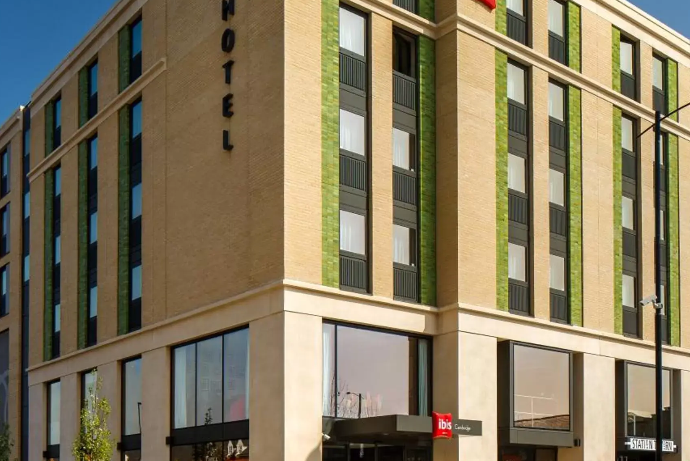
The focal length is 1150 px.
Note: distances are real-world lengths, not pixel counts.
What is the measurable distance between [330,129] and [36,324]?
2516 centimetres

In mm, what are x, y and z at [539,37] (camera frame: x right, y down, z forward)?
(7217, -7171, 42322)

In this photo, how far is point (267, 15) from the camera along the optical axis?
35699 millimetres

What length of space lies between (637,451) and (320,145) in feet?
61.6

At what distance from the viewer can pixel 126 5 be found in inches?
1840

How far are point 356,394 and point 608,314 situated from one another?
1312 centimetres

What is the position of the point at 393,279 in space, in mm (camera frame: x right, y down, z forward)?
(1563, 1554, 36952)

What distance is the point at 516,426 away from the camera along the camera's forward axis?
39.0m

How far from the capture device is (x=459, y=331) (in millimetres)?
37021

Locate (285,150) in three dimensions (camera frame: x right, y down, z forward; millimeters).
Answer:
(-1773, -2391, 34211)

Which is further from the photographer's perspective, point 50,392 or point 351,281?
point 50,392

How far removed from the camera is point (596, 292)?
4381 centimetres

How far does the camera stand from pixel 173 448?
40.3m

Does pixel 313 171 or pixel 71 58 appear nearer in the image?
pixel 313 171

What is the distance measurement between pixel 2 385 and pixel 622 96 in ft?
119

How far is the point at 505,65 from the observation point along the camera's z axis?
133ft

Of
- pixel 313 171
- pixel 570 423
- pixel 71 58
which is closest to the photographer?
pixel 313 171

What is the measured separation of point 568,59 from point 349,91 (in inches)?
442

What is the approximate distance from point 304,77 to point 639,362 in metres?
19.1

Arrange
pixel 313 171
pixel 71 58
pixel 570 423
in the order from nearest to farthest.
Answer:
pixel 313 171
pixel 570 423
pixel 71 58

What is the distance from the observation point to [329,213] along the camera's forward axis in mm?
35301

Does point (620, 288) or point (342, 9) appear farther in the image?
point (620, 288)

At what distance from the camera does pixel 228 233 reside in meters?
37.3
